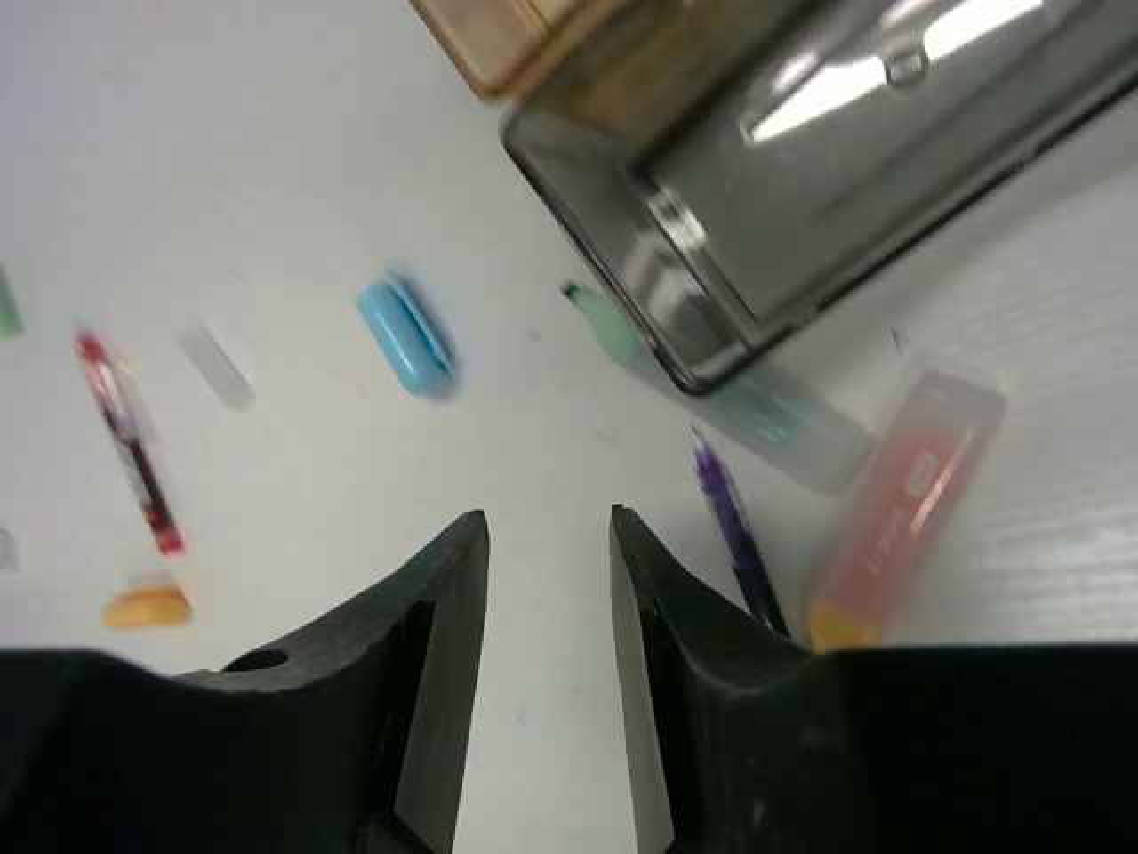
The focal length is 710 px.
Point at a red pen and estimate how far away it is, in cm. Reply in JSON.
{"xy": [93, 356], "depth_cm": 35.7}
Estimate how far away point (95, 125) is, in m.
0.322
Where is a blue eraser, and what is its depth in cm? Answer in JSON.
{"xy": [413, 347], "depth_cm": 24.4}
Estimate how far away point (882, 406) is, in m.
0.197
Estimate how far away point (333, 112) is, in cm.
26.2
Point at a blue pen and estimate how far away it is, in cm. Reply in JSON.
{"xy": [717, 484], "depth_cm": 22.5}
